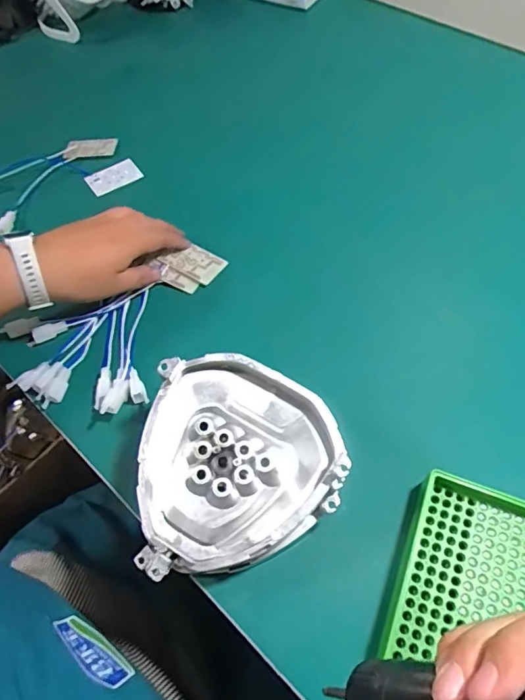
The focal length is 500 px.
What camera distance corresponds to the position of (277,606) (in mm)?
351

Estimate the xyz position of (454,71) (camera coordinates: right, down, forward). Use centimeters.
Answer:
(25.8, -37.5, 68.0)

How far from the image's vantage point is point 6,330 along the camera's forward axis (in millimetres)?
470

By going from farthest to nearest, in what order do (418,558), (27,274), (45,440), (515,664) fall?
(45,440)
(27,274)
(418,558)
(515,664)

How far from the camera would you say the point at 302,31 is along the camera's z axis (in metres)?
0.735

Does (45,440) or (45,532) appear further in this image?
(45,440)

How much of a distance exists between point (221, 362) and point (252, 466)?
80 millimetres

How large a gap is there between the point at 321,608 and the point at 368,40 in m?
0.736

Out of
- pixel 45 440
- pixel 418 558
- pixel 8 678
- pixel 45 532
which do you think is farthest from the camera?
pixel 45 440

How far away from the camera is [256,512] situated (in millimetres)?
336

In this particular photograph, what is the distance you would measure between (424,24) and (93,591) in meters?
0.847

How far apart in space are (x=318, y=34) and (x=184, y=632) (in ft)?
2.592

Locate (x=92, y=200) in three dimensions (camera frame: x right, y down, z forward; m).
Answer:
(-0.200, -0.175, 0.593)

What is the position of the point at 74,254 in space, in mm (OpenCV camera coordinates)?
(-158, -80, 425)

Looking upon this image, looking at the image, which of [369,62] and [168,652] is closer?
[168,652]

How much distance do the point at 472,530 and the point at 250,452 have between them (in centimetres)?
16.1

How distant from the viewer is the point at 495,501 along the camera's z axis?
13.82 inches

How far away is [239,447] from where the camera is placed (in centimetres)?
33.7

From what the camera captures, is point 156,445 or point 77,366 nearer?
point 156,445

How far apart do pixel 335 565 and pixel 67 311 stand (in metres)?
0.324

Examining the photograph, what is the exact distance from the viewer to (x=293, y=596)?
1.155 ft

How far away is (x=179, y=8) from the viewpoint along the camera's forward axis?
0.823 meters

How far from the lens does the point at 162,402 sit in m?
0.358
